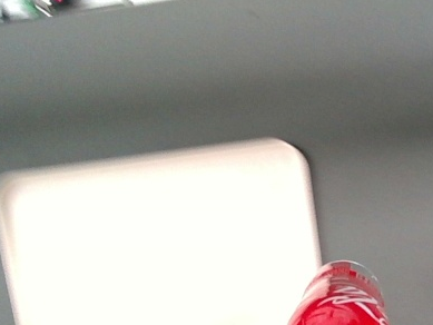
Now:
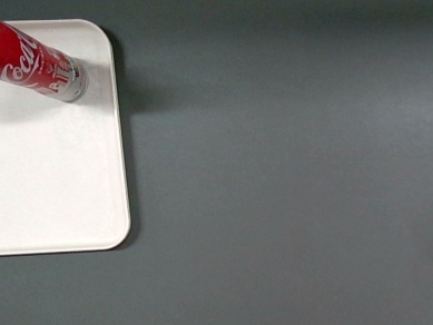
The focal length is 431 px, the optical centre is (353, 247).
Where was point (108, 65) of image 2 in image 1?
[302, 179]
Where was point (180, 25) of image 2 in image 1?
[373, 133]
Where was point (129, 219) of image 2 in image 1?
out of view
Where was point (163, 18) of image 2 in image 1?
[355, 128]
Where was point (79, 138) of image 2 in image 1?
[276, 254]
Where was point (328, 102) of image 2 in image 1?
out of view
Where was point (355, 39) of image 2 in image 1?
out of view
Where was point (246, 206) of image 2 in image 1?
out of view
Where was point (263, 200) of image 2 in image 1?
out of view
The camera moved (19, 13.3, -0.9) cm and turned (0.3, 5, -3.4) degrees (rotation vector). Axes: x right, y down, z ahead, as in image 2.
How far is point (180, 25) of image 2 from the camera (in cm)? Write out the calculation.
Same point in image 1: (373, 133)
Lens distortion: small
Without the rotation = (373, 133) rotated by (-0.3, -5, 3.4) degrees = (342, 136)
Disparity in x = 342 - 180 = 162 px
Pixels from centre = 342 - 353 = -11 px
Depth = (focal length * move right - pixels from centre * move ahead) / disparity = (431 * 19 - (-11) * (-0.9)) / 162 = (8189 - 9.9) / 162 = 8179.1 / 162 = 50.5 cm
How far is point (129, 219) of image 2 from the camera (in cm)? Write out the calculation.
Same point in image 1: out of view, so can't triangulate
Depth by eye ~ 51.7 cm
